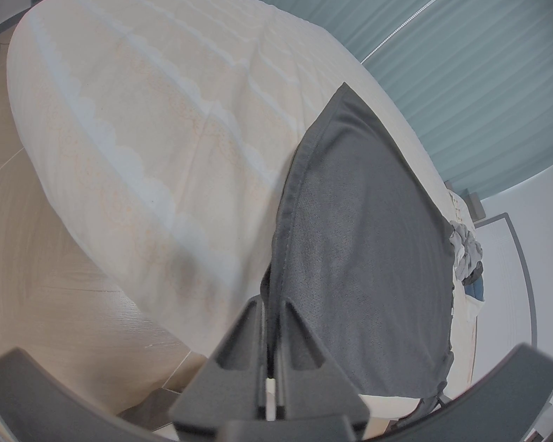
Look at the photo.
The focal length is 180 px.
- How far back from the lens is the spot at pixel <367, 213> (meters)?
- 0.191 m
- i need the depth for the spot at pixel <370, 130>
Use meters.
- 0.279 m
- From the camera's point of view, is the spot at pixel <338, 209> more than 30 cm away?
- no
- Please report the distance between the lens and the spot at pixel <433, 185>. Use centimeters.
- 65.5 cm
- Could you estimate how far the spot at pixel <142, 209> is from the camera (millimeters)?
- 84 mm
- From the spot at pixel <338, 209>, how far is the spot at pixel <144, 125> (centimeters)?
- 16.7 cm
